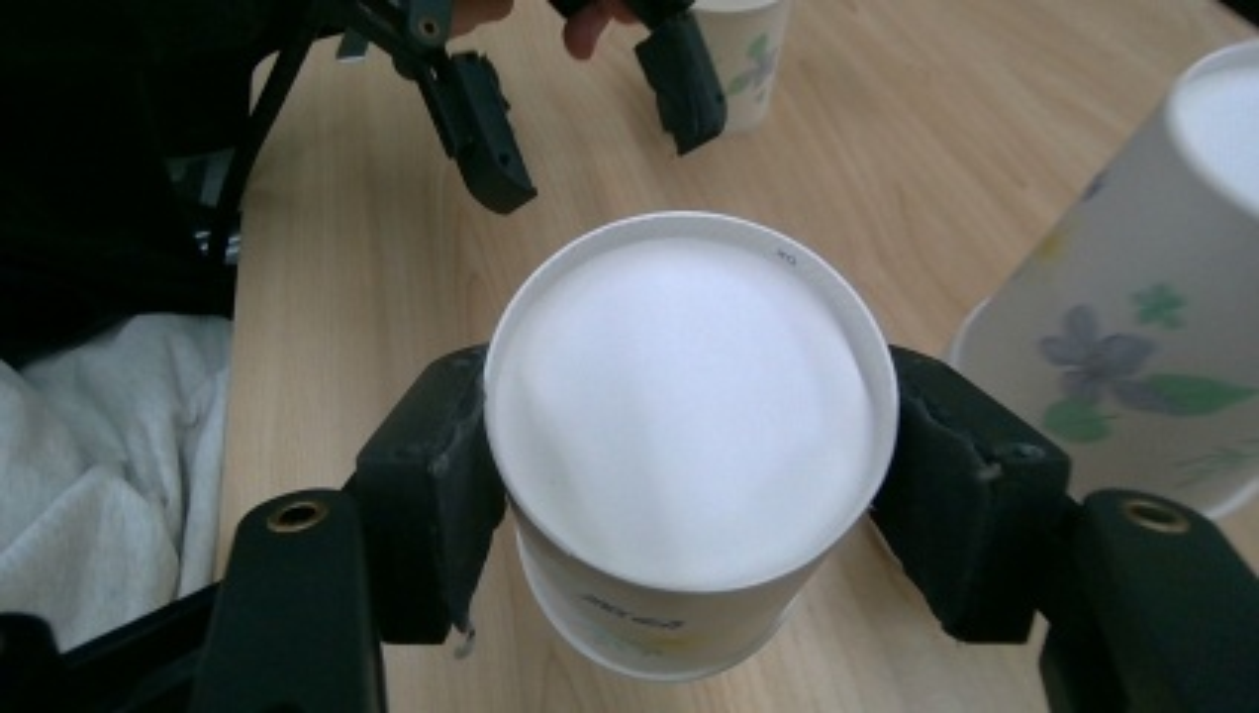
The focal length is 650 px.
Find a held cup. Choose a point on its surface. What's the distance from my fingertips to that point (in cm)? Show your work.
Where the fingertips would meet: at (678, 405), depth ≈ 11.2 cm
Held cup: at (690, 447), depth ≈ 8.4 cm
Ahead = object depth − fingertip depth = 8.4 − 11.2 = -2.8 cm
Right of the fingertips ≈ -0.1 cm
Down from the fingertips ≈ 0.3 cm
Distance = √(ahead² + right² + down²) = √((-2.8)² + (-0.1)² + 0.3²) = 2.8 cm
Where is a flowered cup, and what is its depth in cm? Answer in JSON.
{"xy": [1141, 298], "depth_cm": 11.5}
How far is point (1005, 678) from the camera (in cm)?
21.4
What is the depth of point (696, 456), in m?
0.083
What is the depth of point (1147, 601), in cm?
5.5
